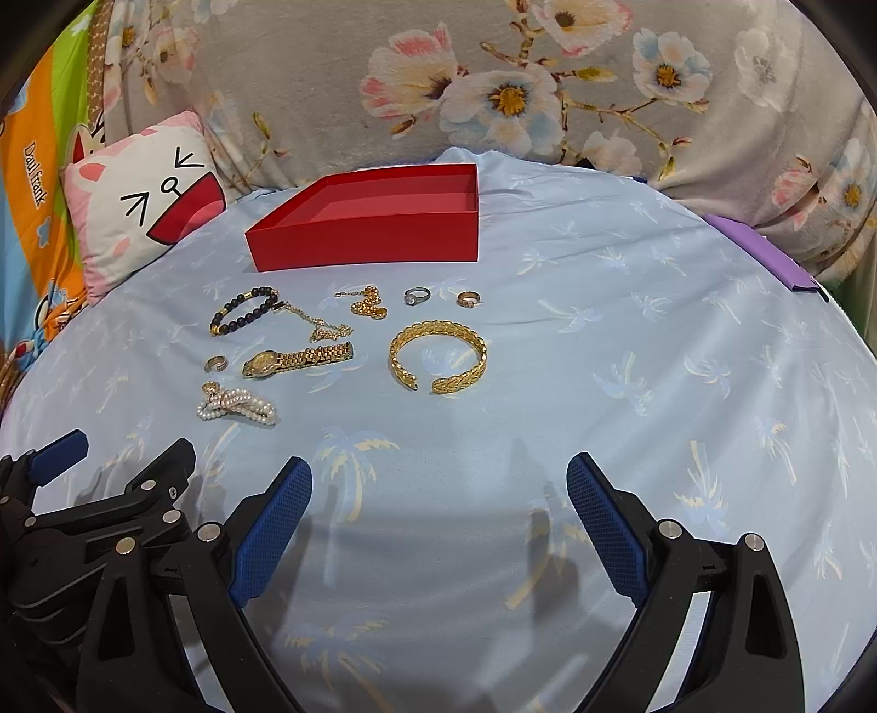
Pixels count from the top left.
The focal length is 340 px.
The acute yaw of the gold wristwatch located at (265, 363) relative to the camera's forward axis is 87 deg.
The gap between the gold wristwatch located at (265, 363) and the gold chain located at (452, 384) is 2.5 centimeters.
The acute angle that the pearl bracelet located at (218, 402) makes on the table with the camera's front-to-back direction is 85 deg.
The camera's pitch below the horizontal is 41 deg.
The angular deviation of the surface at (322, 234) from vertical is 1 deg.
